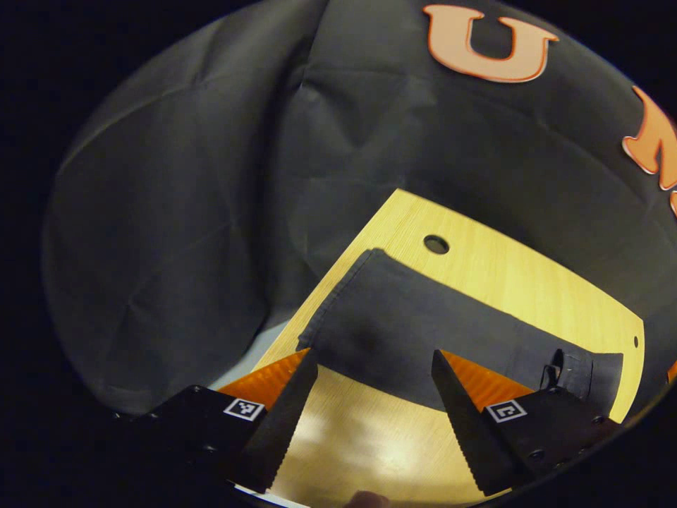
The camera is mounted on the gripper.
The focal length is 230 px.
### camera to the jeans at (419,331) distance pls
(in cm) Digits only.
29

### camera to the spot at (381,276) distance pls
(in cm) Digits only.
36

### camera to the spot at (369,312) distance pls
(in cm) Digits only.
31

